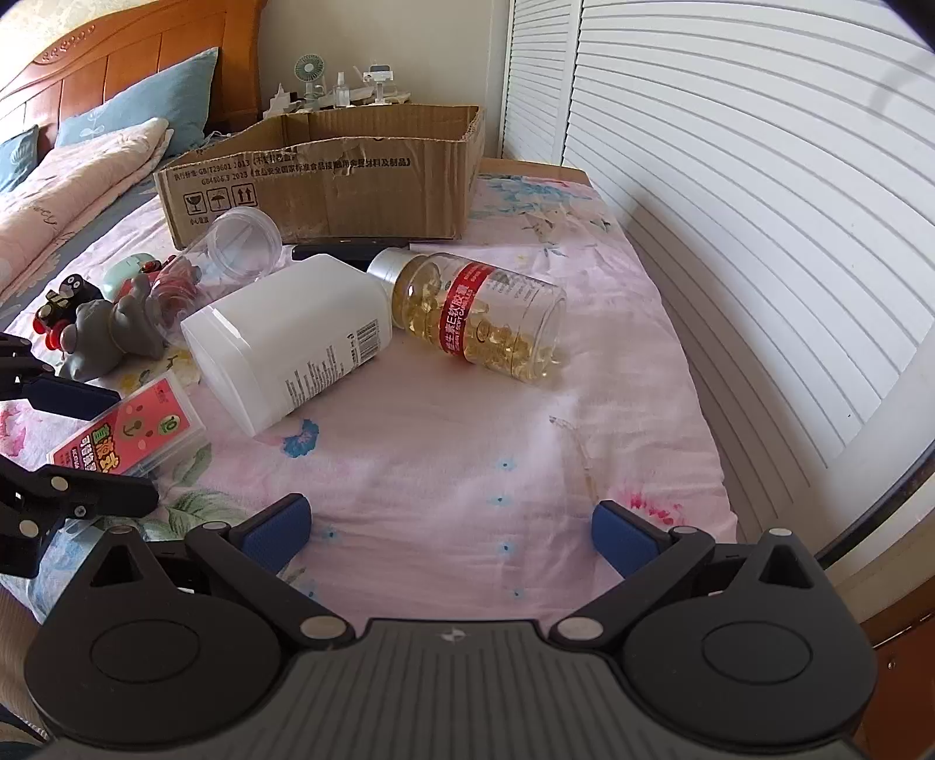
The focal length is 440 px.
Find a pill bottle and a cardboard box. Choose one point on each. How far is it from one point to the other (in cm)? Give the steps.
Pill bottle: pixel (488, 315), depth ≈ 18.2 cm
Cardboard box: pixel (374, 170), depth ≈ 26.2 cm
Gap in the image plane ≈ 13.7 cm
Depth gap = 26.2 − 18.2 = 8.0 cm
Distance = √(gap in the image plane² + depth gap²) = √(13.7² + 8.0²) = 15.9 cm
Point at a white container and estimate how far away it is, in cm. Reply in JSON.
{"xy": [267, 346], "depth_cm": 16.0}
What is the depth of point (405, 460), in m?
0.171
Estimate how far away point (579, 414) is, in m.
0.187
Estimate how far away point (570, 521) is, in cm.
15.0
